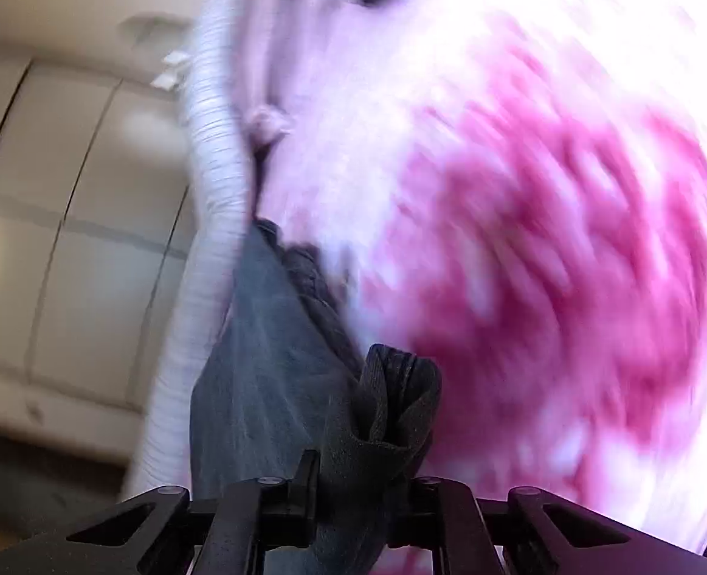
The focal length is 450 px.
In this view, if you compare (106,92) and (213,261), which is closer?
(213,261)

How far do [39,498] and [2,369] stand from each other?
3.317 feet

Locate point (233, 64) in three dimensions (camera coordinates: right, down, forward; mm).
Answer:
(-251, -486, 854)

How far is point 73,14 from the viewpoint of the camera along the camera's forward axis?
1.256 m

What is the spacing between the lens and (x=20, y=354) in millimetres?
1689

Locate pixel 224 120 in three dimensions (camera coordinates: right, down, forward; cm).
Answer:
(-27.6, -36.7, 89.7)

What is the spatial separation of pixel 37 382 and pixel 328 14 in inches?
78.66

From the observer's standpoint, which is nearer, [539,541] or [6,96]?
[539,541]

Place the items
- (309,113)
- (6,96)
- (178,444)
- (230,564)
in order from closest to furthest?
(230,564), (309,113), (178,444), (6,96)

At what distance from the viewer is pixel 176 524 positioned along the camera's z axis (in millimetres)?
70

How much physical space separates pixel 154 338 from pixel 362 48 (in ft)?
5.918

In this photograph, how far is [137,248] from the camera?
189.4 cm

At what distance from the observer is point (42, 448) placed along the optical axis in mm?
2144

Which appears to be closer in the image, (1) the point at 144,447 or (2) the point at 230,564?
(2) the point at 230,564

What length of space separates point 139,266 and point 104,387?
1.974ft

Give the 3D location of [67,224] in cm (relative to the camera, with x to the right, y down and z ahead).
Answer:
(-131.9, -32.7, 176.4)

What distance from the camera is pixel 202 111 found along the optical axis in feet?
2.935

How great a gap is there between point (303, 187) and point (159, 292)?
1601 mm

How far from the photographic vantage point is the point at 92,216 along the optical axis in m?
1.807

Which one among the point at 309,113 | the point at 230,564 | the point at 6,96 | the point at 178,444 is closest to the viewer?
the point at 230,564

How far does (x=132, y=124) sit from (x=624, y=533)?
87.83 inches

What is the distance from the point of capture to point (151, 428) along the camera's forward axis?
936mm

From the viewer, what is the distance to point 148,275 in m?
1.921
